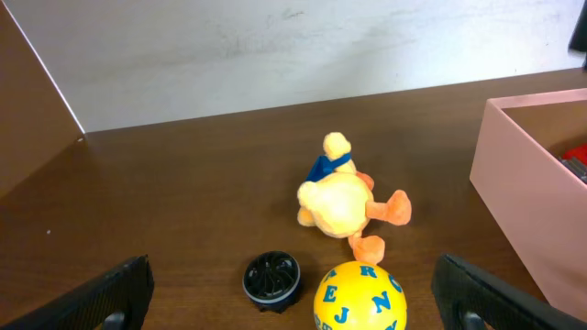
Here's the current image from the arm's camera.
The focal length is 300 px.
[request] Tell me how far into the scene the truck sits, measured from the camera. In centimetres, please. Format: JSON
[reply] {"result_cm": null}
[request] What's the depth to the yellow plush duck? In centimetres, please. Format: JSON
[reply] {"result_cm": 28.7}
[request] So how far away from us is the point at column 463, row 93 in this picture? In centimetres, please. Format: JSON
[reply] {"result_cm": 54.7}
[request] Distance, the small black round cap at pixel column 271, row 277 to the point at column 182, row 68? In centimetres, please. Format: JSON
[reply] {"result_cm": 48.8}
[request] does the point at column 131, row 174 exceed 100 cm in distance from the camera
Format: JSON
[reply] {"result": false}
